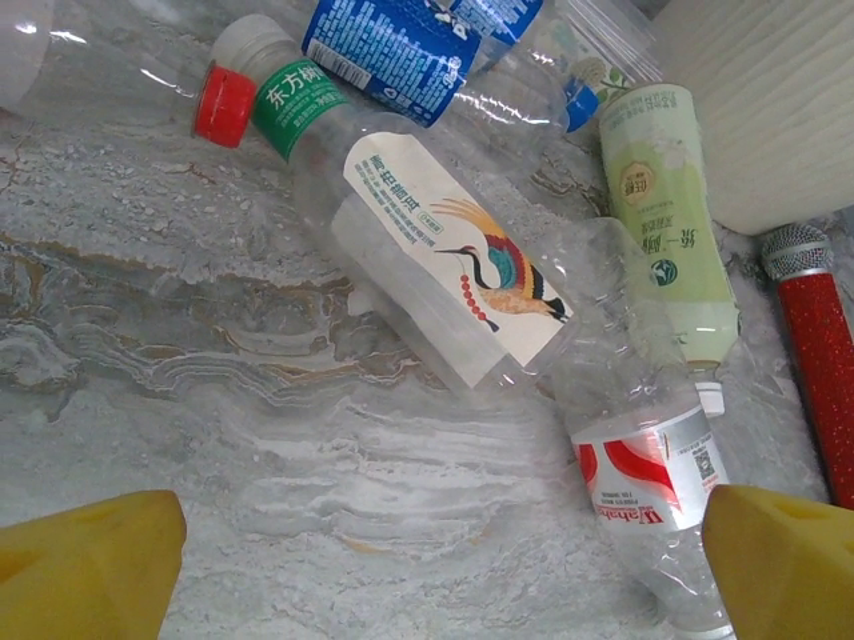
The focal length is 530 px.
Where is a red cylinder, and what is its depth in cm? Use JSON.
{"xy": [821, 347], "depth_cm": 40.2}
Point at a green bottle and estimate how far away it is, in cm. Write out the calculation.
Position in the image: (667, 227)
Edges: (638, 90), (710, 416)
Span in pixels = √((710 - 638)² + (416 - 90)²) = 334 px
Actual span ≈ 21.3 cm
Distance = focal length · actual span / span in pixels = 530 · 21.3 / 334 = 33.8 cm
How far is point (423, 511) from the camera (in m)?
0.242
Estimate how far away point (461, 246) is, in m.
0.220
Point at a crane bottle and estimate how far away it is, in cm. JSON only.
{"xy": [454, 255], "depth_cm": 21.8}
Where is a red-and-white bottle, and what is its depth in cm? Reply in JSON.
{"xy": [647, 467], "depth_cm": 24.4}
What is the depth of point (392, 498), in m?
0.237
